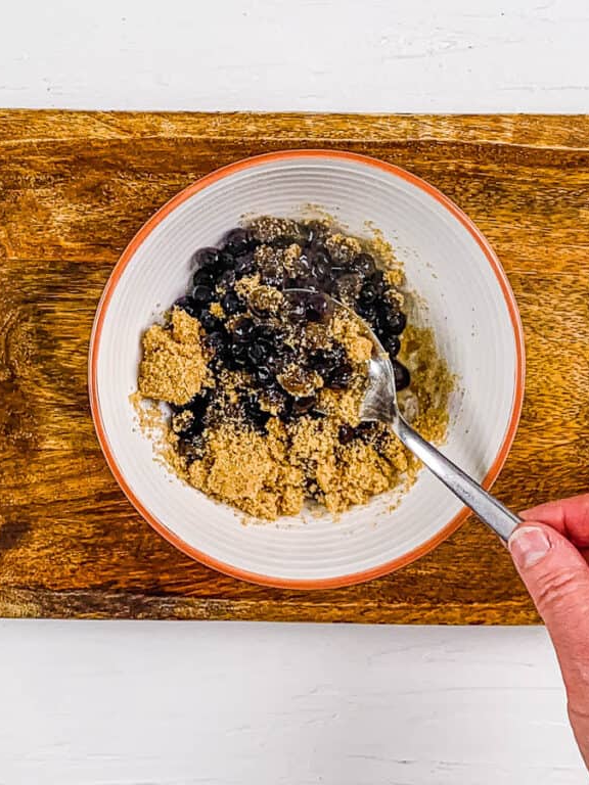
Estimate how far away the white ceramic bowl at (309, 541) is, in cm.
32.5
